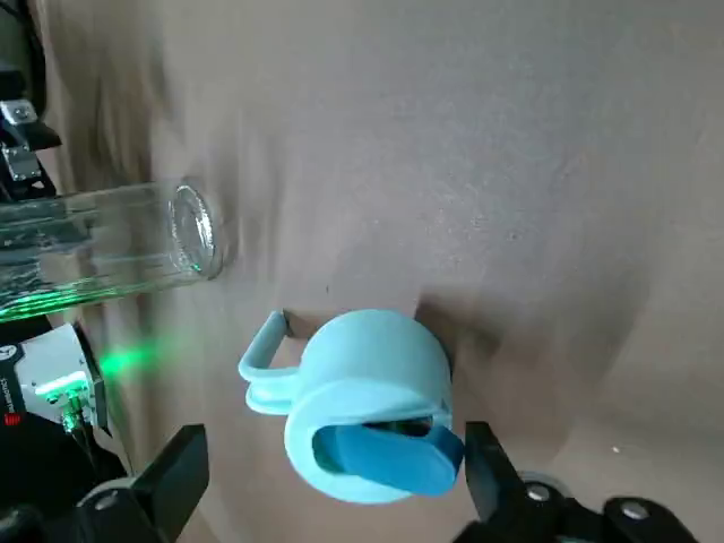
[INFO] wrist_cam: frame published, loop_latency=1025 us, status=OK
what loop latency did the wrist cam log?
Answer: The logged loop latency is 1025 us.
left/right distance from the fingertips to the light-blue lid at <369, 389>
(in mm) A rough figure will do. Number only. Positive means right.
Answer: 10
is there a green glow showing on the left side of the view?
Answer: Yes, there's a green glow on the left.
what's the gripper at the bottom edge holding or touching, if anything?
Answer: Its right finger looks to be up against the blue part of a light-blue cup, but the cup isn't clearly gripped.
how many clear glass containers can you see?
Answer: just one
The light-blue lid at <369, 389> is how far from the camera, in mm? A rough figure will do. Number only.
Answer: 141
